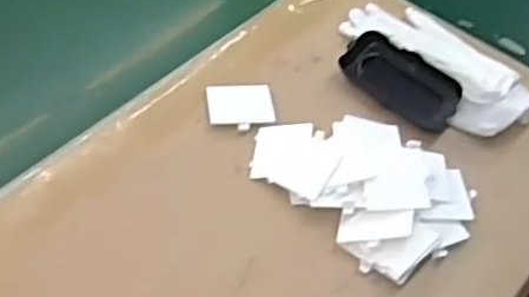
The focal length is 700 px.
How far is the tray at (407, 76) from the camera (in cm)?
63.3
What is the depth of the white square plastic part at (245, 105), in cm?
62.0
